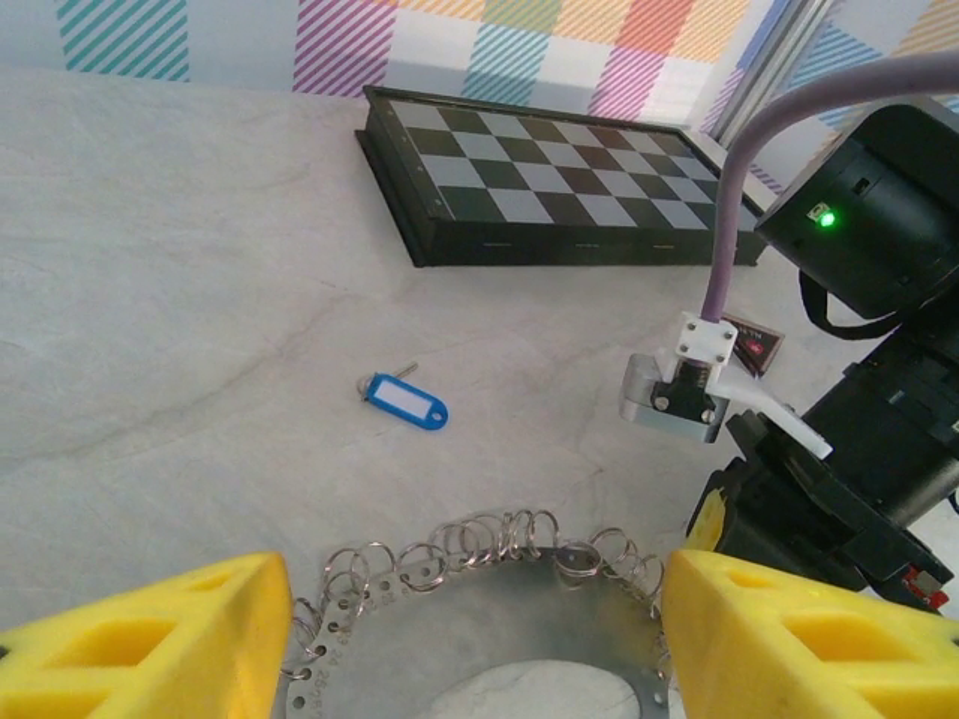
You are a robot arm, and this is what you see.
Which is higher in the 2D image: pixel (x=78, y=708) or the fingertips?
The fingertips.

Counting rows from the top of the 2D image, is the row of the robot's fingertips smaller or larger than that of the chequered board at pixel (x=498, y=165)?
Larger.

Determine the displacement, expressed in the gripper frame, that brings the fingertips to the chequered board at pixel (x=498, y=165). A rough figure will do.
Right 22 mm, up 9 mm and forward 412 mm.

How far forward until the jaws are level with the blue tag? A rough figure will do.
Roughly 213 mm.

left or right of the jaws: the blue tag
Left.

